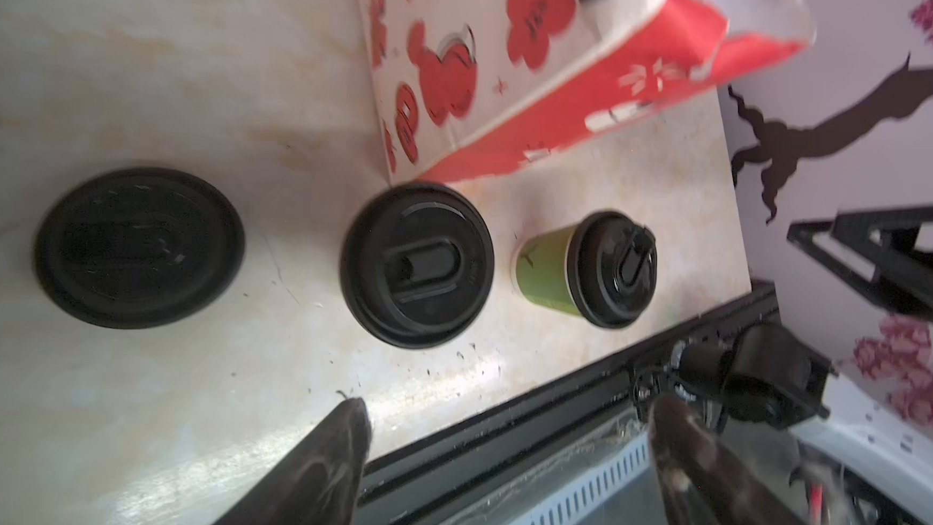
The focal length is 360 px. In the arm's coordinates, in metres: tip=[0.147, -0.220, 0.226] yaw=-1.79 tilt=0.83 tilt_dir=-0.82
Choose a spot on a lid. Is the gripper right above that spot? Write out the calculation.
Lid: pixel (141, 238)
Spot straight below the gripper: (351, 336)
Gap right in the picture ≈ -0.121 m
Gap up in the picture ≈ 0.059 m
Picture right, in the arm's axes = (cos(yaw), sin(yaw)) = (cos(-1.79), sin(-1.79)) = (-0.217, -0.976)
Picture up, in the arm's axes = (-sin(yaw), cos(yaw)) = (0.976, -0.217)
Move = gap right · picture right + gap up · picture up = -0.121 · (-0.217, -0.976) + 0.059 · (0.976, -0.217) = (0.084, 0.105) m
Target = tip + move = (0.147, -0.220) + (0.084, 0.105) = (0.231, -0.115) m
Distance to move = √(0.084² + 0.105²) = 0.134 m
Lined up (within 0.02 m)? 0.134 ≥ 0.02, so no
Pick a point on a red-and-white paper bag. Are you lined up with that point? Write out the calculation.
Red-and-white paper bag: pixel (548, 24)
Spot straight below the gripper: (351, 336)
Gap right in the picture ≈ 0.025 m
Gap up in the picture ≈ 0.123 m
Picture right, in the arm's axes = (cos(yaw), sin(yaw)) = (cos(-1.79), sin(-1.79)) = (-0.217, -0.976)
Picture up, in the arm's axes = (-sin(yaw), cos(yaw)) = (0.976, -0.217)
Move = gap right · picture right + gap up · picture up = 0.025 · (-0.217, -0.976) + 0.123 · (0.976, -0.217) = (0.115, -0.051) m
Target = tip + move = (0.147, -0.220) + (0.115, -0.051) = (0.262, -0.271) m
Distance to move = √(0.115² + (-0.051)²) = 0.126 m
Lined up (within 0.02 m)? 0.126 ≥ 0.02, so no
